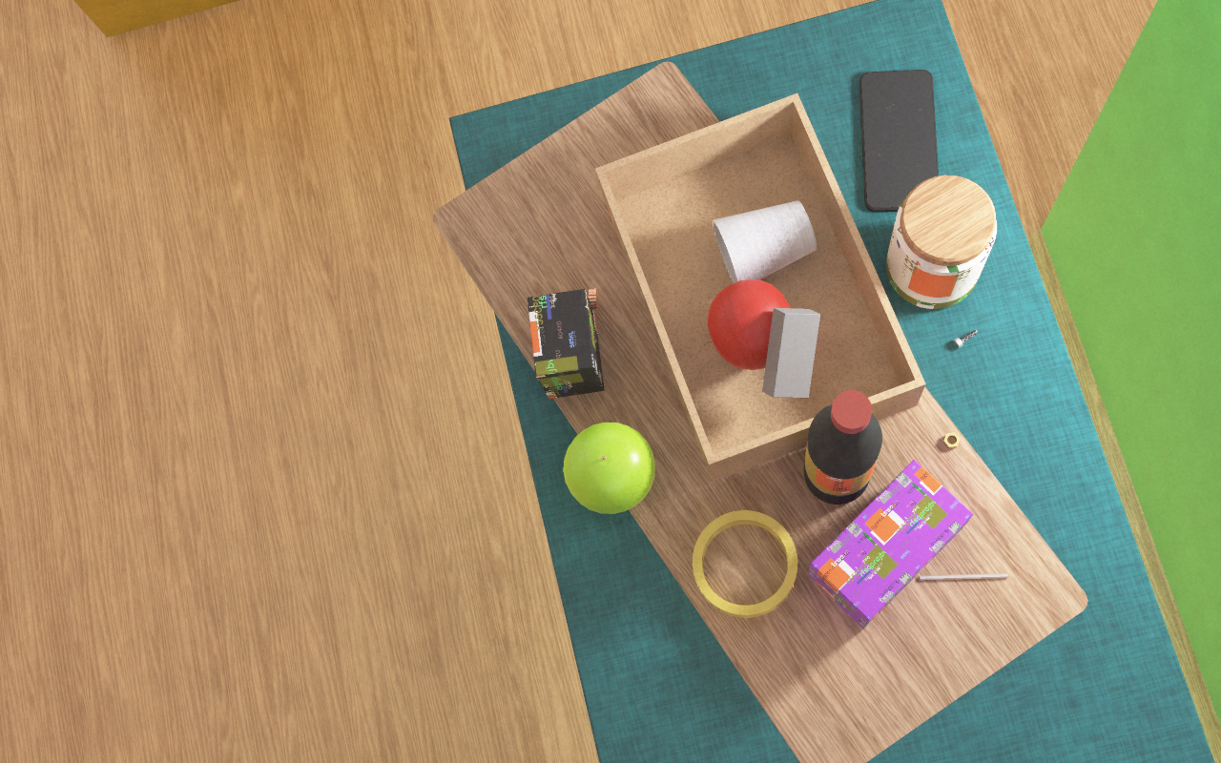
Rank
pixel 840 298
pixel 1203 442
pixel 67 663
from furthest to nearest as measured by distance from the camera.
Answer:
1. pixel 67 663
2. pixel 1203 442
3. pixel 840 298

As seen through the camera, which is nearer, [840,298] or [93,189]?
[840,298]

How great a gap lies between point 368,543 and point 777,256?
1145 mm

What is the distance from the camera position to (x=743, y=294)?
4.059 feet

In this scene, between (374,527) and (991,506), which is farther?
(374,527)

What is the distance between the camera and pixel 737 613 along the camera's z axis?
1.224 meters

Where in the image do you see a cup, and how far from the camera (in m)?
(764, 239), 1.269 m

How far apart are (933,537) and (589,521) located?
0.311 meters

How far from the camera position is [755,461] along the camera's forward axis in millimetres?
1263

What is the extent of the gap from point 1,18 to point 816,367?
192.4 centimetres

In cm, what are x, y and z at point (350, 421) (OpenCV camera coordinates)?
(-42.3, 6.4, 227.5)

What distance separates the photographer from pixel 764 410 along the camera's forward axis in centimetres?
129.2

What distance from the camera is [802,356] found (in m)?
1.222

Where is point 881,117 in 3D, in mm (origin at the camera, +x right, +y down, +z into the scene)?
(262, -255, 1352)

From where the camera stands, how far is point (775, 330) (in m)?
1.220

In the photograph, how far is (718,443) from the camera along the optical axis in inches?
50.71

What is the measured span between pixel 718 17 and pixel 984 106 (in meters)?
0.474

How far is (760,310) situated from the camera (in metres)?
1.228
